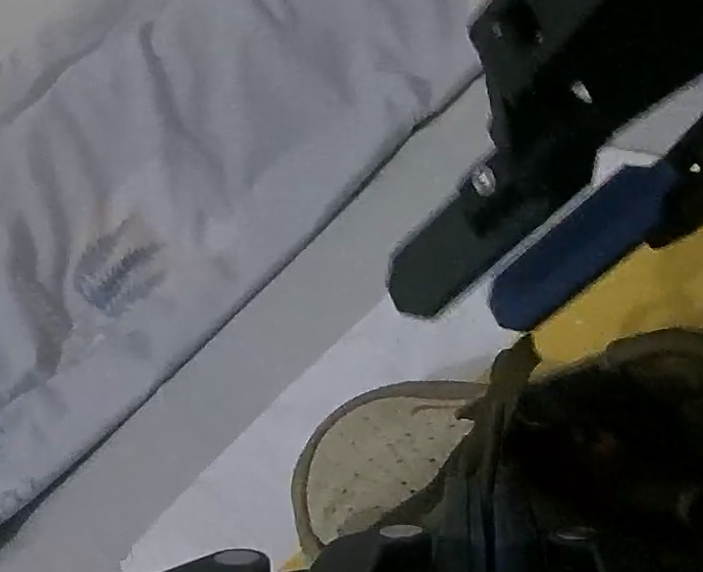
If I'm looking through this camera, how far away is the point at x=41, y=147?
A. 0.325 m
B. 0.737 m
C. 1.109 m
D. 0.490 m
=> B
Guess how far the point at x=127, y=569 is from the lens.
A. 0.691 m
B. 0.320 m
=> B
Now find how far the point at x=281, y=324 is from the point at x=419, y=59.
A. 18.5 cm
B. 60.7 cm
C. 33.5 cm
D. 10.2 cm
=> C
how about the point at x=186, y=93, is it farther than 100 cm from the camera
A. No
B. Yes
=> A
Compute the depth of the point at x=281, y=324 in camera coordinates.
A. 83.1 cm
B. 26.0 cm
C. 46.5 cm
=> C
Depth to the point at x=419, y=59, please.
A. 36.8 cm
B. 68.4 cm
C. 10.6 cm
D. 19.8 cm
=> B
